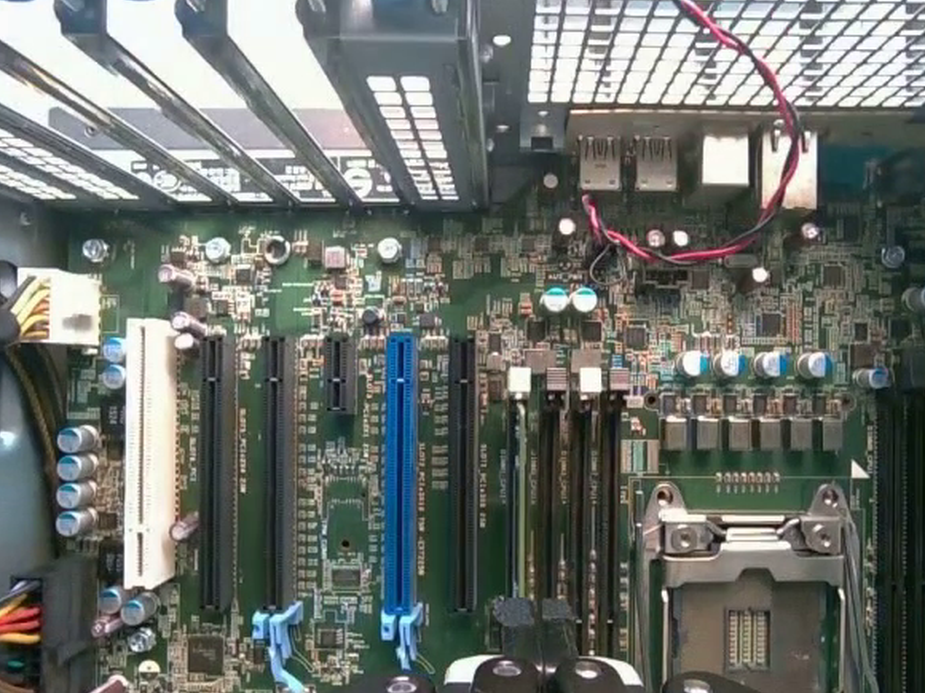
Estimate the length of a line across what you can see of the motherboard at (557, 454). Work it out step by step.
Physical size: about 26.7 cm
Edge pixels: (97, 469), (878, 445)
Size in the image = sqrt((878 - 97)^2 + (469 - 445)^2) = 781 px
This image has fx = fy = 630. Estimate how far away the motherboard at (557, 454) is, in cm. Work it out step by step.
Distance = focal length * physical size / size in the image = 630 * 26.7 / 781 = 21.5 cm
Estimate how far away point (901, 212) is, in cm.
21.4
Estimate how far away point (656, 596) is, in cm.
21.1
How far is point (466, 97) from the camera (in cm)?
12.8
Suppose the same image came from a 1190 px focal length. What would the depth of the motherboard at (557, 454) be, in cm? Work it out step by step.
Distance = focal length * physical size / size in the image = 1190 * 26.7 / 781 = 40.7 cm
